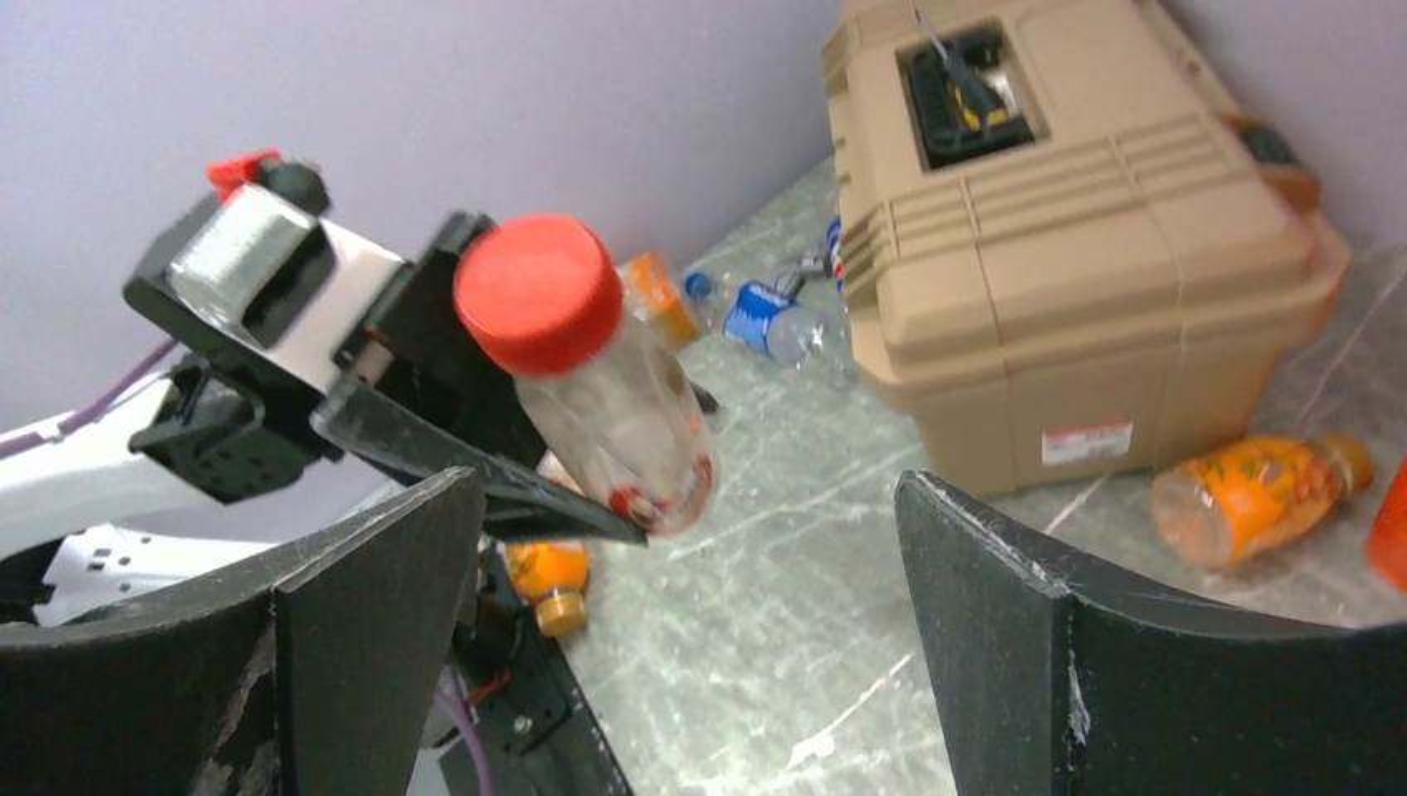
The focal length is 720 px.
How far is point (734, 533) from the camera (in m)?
0.613
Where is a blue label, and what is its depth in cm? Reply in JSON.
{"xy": [759, 305], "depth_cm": 69.4}
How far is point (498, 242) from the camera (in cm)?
18.3
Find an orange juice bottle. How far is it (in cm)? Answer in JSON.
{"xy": [1248, 496], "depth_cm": 41.1}
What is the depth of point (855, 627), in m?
0.525
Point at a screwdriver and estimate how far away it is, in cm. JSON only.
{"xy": [984, 111], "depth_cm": 47.1}
